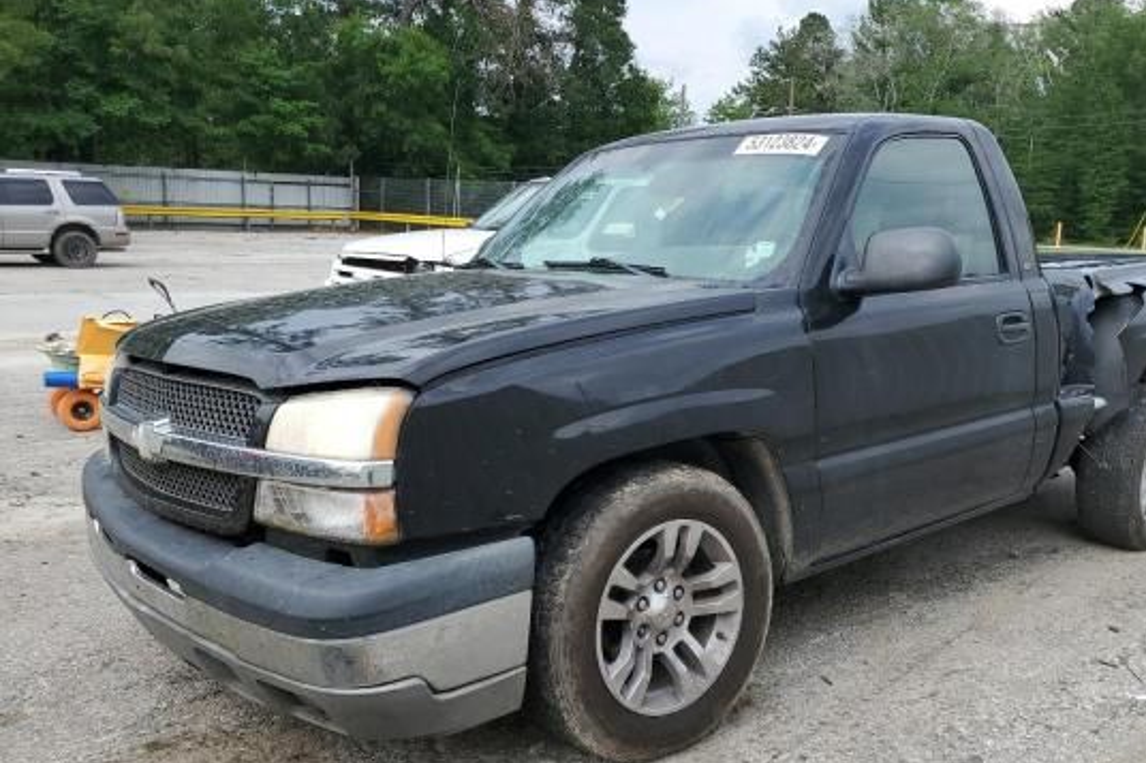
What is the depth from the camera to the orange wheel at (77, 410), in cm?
768.4
